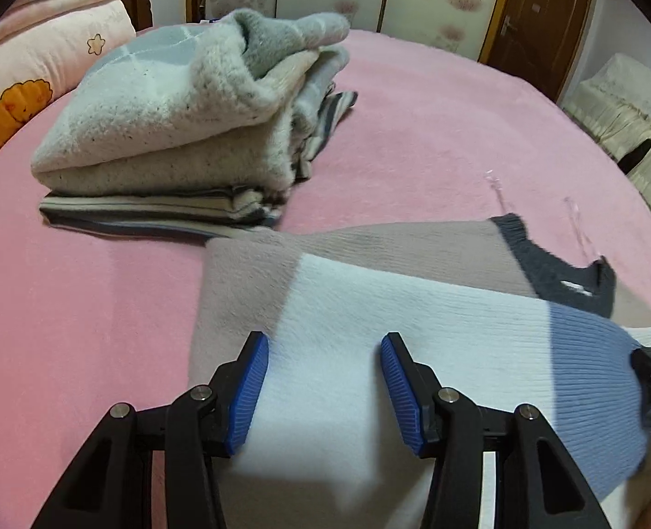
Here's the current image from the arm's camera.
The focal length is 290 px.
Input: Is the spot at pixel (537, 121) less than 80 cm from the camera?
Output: yes
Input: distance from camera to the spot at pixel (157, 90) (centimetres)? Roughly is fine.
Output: The spot at pixel (157, 90) lies at roughly 11 cm from the camera.
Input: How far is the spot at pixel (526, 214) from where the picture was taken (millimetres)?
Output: The range from the camera to the spot at pixel (526, 214) is 208 mm.
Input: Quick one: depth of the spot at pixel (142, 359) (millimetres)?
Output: From the lens, the spot at pixel (142, 359) is about 111 mm away.
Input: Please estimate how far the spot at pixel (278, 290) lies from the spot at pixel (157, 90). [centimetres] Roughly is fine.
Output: Measured in 3D, the distance from the spot at pixel (278, 290) to the spot at pixel (157, 90) is 12 cm.
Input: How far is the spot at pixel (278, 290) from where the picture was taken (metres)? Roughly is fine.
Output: From the viewpoint of this photo, the spot at pixel (278, 290) is 0.12 m away.
